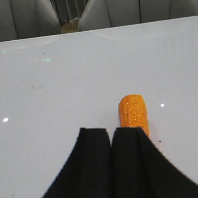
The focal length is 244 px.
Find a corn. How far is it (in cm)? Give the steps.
Pixel: (134, 112)
Endpoints: (119, 118), (147, 114)
Size in pixels = sqrt((147 - 119)**2 + (118 - 114)**2) = 28 px
Physical size ~ 4.1 cm
Depth = focal length * physical size / size in pixels = 244 * 4.1 / 28 = 35.7 cm
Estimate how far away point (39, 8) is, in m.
1.10
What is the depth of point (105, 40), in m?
0.77
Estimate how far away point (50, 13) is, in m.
1.07
